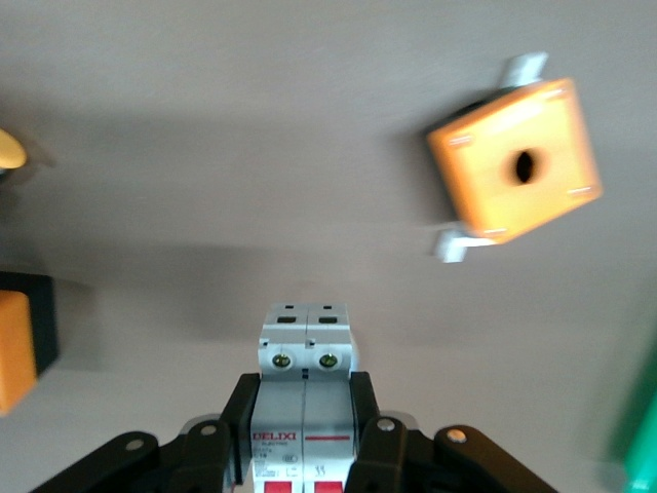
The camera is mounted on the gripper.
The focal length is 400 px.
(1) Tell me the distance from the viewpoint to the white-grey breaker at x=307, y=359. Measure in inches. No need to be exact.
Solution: Maybe 6 inches.
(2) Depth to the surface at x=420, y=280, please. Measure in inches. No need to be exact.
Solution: Roughly 13 inches.
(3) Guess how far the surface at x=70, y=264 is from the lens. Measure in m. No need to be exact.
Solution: About 0.30 meters from the camera.
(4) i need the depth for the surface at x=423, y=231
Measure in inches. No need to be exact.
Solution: Maybe 12 inches.
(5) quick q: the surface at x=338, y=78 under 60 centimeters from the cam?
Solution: yes
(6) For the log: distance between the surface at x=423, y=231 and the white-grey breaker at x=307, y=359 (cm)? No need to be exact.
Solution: roughly 18 centimeters
